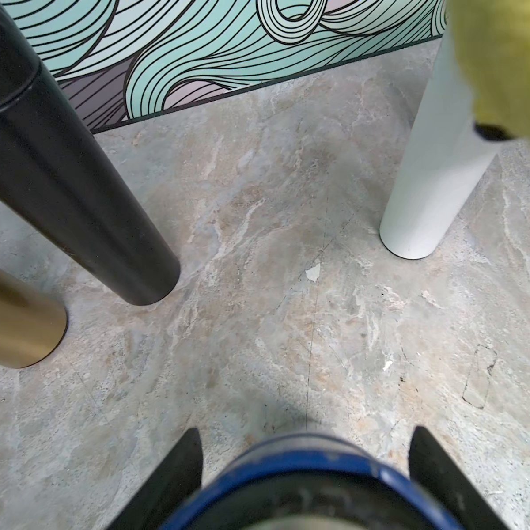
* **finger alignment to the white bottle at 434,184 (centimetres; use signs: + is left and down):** [-10, -4]
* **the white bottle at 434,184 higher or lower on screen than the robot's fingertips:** higher
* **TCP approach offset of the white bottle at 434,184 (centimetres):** 18
